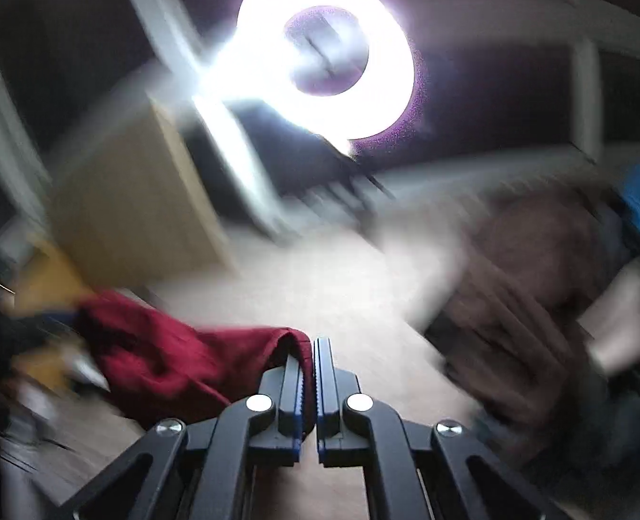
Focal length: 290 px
Query: What depth does the camera see the point at (401, 245) at?
Result: 52.0 centimeters
Query: Compute the depth of the point at (253, 245) in camera coordinates.
Result: 67.9 centimeters
Query: What's the camera depth reading for the point at (453, 50)?
Result: 43.7 centimeters
Query: Could you work out the distance between the point at (423, 213) and the point at (255, 120)?
Result: 40.3 centimeters
Query: Looking at this photo, what's the depth of the point at (423, 213)?
Result: 56.7 centimeters
Query: The point at (248, 215): more than 40 centimeters from the lens or not?
Result: yes
Query: Depth estimate for the point at (438, 102), please.
Result: 52.3 centimeters
